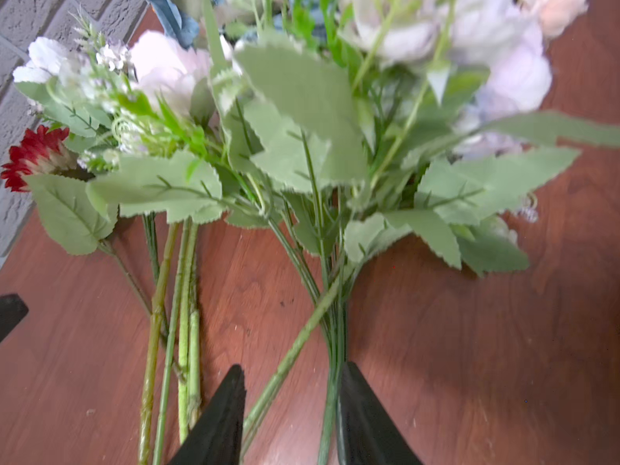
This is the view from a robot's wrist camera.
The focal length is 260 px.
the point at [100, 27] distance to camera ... 42.8 centimeters
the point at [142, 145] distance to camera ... 10.9 centimeters
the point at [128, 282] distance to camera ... 24.6 centimeters
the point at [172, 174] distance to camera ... 10.7 centimeters
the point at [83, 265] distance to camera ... 27.9 centimeters
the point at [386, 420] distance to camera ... 7.0 centimeters
